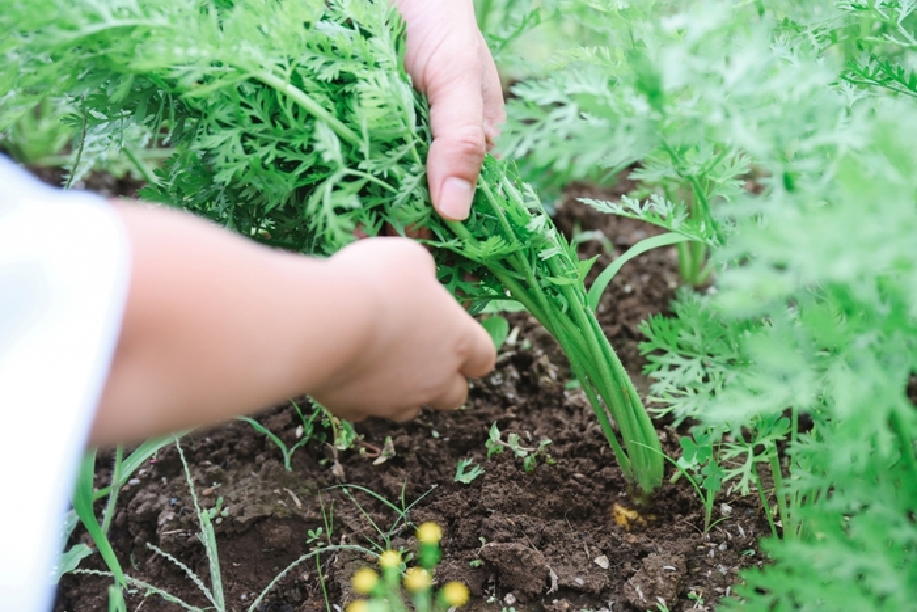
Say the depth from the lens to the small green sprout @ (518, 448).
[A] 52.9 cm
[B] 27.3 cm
A
